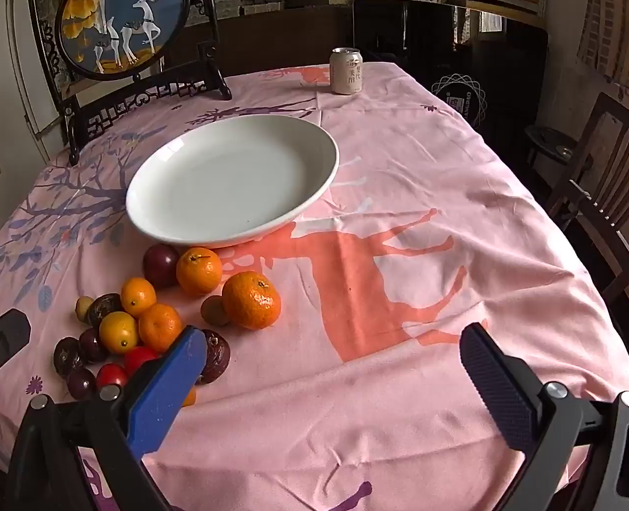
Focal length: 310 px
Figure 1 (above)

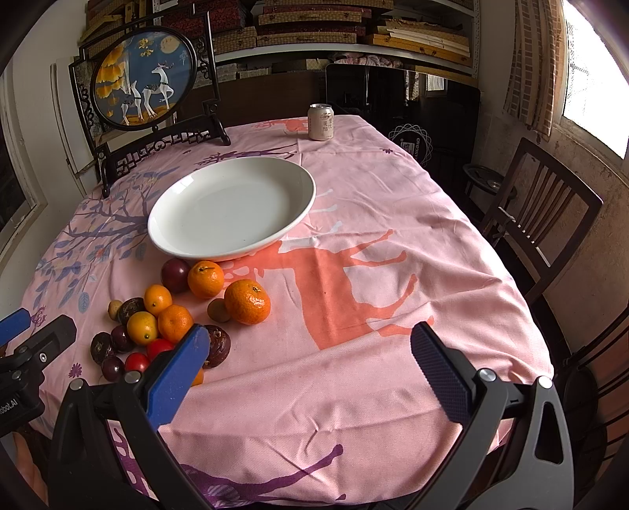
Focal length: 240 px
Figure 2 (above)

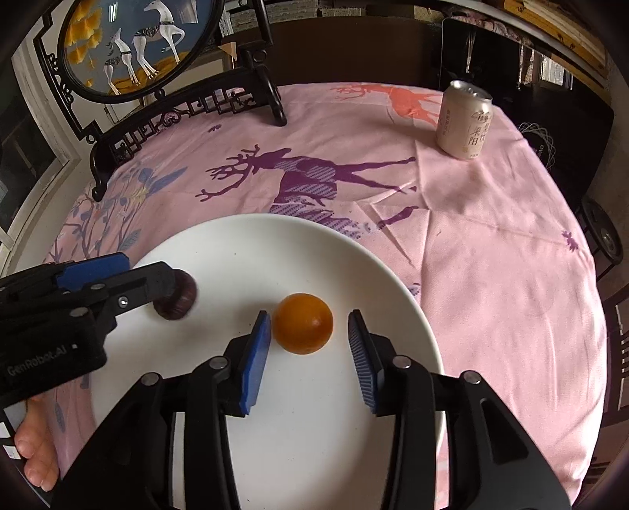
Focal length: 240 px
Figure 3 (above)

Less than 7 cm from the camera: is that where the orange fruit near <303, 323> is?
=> Nope
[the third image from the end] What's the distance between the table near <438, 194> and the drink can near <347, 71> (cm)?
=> 34.6
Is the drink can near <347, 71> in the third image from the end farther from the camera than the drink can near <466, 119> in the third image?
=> Yep
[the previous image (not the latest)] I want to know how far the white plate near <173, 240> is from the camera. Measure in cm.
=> 29.4
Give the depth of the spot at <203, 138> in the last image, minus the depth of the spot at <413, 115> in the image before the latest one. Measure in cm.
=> -75.3
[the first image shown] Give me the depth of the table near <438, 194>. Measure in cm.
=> 30.9
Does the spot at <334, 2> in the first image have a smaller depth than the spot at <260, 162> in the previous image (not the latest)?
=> Nope
